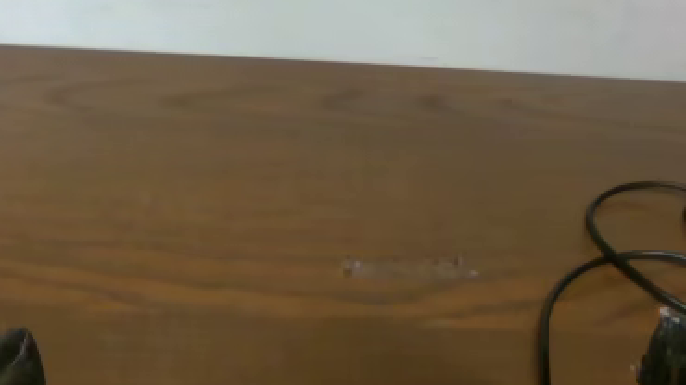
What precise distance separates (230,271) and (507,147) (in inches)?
10.16

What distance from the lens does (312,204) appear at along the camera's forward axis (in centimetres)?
41.4

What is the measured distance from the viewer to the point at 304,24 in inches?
23.35

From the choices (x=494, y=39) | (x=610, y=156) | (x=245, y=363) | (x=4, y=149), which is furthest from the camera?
(x=494, y=39)

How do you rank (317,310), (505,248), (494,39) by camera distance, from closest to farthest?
(317,310) → (505,248) → (494,39)

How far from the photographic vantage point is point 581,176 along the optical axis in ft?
1.534

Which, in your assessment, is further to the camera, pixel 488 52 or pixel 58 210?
pixel 488 52

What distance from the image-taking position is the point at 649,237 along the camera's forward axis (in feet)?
1.342

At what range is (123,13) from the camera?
1.916 ft

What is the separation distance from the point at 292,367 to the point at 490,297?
124 millimetres

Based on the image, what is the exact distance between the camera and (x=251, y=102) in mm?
530

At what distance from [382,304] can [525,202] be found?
0.501 feet

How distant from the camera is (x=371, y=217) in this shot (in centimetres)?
40.7

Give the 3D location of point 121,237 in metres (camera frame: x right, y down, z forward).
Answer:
(-0.138, 0.028, 0.372)

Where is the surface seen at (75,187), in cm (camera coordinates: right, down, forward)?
(-18.5, -0.3, 41.0)

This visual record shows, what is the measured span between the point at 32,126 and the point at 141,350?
0.856ft

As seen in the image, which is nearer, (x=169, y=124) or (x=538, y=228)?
(x=538, y=228)

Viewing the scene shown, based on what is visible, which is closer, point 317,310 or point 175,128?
point 317,310

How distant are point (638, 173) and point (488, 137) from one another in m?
0.118

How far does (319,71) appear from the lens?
59.6 centimetres

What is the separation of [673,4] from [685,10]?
13mm

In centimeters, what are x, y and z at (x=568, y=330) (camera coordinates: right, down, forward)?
(12.3, 7.5, 33.5)

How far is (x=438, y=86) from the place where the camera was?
585mm
